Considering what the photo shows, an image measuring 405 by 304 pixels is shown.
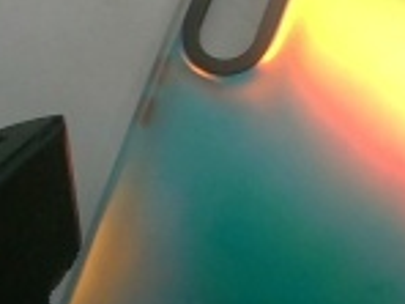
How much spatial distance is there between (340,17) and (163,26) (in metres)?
0.042

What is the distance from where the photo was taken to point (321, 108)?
0.130 meters

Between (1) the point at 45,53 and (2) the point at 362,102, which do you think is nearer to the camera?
(2) the point at 362,102

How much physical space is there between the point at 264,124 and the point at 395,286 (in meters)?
0.045

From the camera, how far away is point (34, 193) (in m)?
0.086

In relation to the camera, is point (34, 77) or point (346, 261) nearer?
point (346, 261)

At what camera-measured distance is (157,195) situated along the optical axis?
138mm

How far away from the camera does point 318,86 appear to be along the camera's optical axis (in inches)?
5.12

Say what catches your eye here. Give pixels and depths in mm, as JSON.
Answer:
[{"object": "phone case", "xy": [310, 231], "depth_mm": 128}]

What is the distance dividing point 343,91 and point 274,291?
4.6 cm

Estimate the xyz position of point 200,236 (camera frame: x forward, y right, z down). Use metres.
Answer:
(0.134, 0.000, 0.018)

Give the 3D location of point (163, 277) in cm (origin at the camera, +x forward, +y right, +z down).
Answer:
(13.5, -0.8, 2.7)

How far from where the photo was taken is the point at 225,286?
0.132 meters

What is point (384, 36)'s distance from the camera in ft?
0.417

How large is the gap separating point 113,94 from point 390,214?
6.9cm

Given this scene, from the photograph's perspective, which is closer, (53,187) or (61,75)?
(53,187)

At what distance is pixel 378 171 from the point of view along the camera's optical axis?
0.412 feet

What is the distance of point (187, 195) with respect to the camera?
0.136 m
